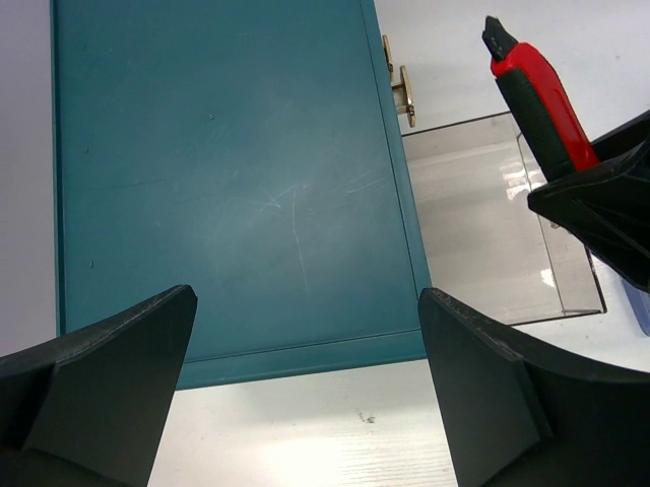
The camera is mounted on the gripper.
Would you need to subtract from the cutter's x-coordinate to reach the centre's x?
Yes.

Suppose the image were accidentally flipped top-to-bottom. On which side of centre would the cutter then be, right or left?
Right.

